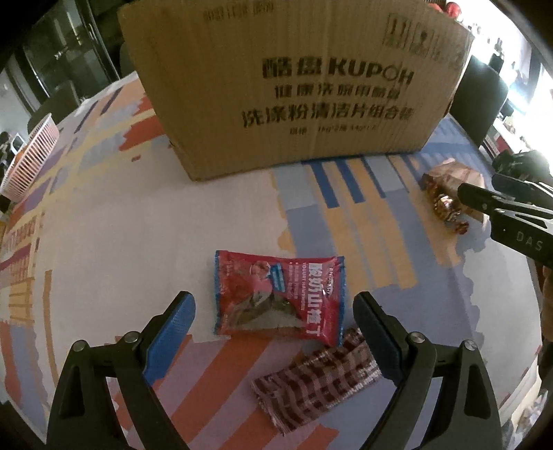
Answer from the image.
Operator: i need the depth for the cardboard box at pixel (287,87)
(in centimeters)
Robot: Roughly 10.1 cm.
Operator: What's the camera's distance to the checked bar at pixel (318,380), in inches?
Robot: Roughly 4.0 in.
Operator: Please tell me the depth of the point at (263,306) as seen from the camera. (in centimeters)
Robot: Roughly 11.7 cm.
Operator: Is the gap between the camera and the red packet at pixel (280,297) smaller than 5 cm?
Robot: No.
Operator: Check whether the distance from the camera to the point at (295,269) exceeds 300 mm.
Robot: No.
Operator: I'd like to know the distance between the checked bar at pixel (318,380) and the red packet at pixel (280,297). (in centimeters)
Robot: Roughly 5.7 cm.
